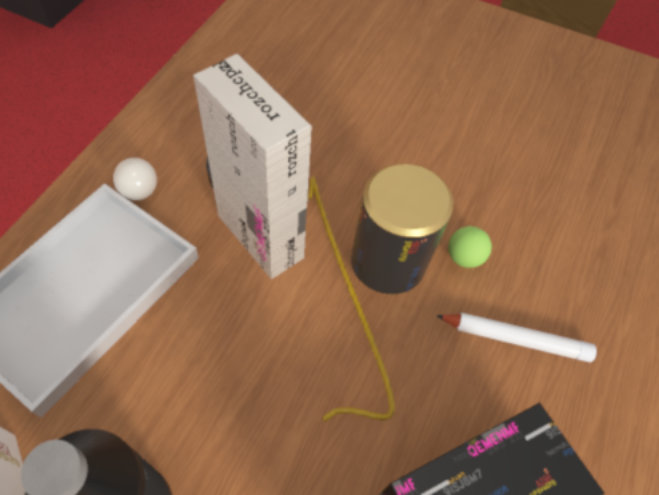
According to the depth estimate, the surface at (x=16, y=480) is 41.0 cm from the camera.
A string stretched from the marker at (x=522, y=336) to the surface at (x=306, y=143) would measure 26.4 cm.
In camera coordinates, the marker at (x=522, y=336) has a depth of 51.4 cm.
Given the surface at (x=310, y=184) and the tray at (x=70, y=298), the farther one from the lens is the surface at (x=310, y=184).
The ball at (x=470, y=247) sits 53.6 cm from the camera.
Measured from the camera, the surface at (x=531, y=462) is 40.1 cm away.
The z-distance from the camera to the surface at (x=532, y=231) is 59.5 cm.
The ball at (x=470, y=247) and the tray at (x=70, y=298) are 37.8 cm apart.
